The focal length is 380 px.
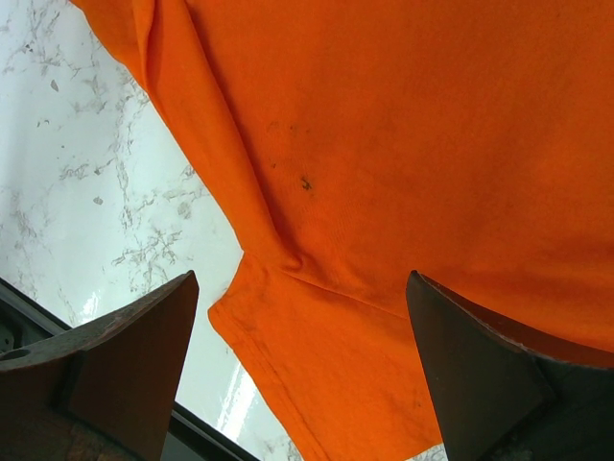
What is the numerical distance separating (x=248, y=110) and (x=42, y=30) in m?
0.212

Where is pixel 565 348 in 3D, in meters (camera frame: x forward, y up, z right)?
(0.077, -0.024, 0.054)

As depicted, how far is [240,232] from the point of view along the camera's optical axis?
0.850 ft

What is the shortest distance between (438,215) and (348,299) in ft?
0.253

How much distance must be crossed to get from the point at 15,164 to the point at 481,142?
403 mm

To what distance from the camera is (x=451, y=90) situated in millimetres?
203

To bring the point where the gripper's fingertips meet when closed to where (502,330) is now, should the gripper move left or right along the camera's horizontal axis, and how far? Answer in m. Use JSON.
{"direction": "right", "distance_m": 0.049}

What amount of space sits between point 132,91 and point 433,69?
0.220 m

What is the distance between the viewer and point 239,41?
0.243 meters

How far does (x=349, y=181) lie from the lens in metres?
0.233

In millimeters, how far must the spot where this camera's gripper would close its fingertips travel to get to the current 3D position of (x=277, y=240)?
100

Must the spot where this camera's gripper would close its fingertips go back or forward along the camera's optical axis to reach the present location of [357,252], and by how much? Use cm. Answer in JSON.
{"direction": "forward", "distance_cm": 8.9}

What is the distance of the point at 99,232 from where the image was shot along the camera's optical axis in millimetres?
327

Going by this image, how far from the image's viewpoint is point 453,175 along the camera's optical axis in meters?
0.211

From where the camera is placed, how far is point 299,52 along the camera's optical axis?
9.07 inches

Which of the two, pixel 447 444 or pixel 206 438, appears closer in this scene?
pixel 447 444

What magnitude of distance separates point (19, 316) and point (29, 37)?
0.907ft

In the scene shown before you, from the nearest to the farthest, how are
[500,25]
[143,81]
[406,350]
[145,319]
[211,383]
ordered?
[145,319]
[500,25]
[406,350]
[143,81]
[211,383]

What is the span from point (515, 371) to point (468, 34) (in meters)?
0.185

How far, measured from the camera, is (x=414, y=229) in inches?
8.78

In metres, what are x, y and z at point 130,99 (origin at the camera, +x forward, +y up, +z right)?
(0.288, 0.102, -0.135)

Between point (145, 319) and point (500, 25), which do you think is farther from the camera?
point (500, 25)

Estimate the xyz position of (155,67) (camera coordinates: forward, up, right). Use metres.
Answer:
(0.259, 0.114, -0.104)

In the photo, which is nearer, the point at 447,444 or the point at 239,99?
the point at 447,444

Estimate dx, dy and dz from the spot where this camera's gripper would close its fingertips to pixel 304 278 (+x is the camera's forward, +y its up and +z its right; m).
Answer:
(0.099, -0.010, 0.001)

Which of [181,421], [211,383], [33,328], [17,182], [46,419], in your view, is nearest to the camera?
[46,419]

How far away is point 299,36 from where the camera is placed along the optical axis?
9.00 inches
